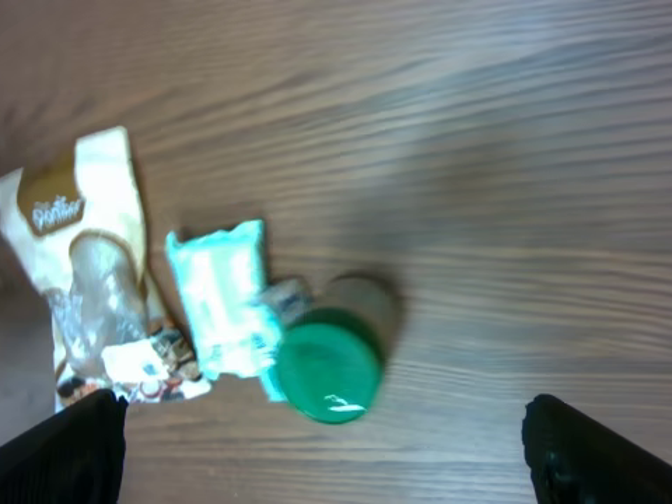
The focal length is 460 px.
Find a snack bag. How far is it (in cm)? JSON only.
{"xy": [67, 205], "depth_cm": 35.8}
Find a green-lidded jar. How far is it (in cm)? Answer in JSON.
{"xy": [329, 363], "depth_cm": 25.5}
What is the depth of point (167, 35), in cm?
32.2
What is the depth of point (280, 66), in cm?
30.5
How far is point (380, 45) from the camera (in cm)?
28.3
